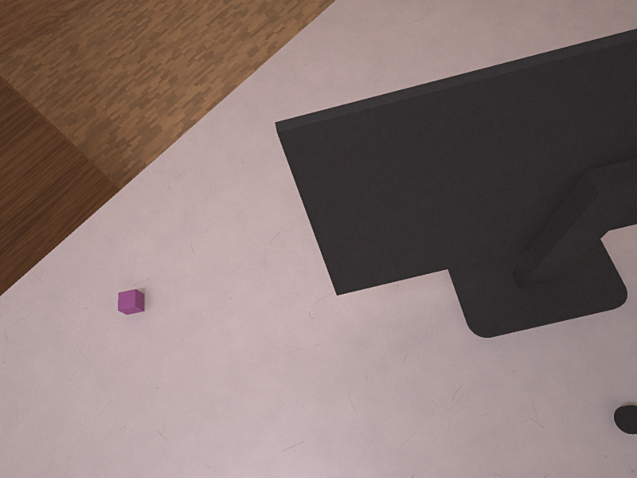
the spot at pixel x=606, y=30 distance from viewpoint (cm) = 80.7
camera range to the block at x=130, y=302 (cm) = 69.0
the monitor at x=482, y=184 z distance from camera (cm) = 38.6
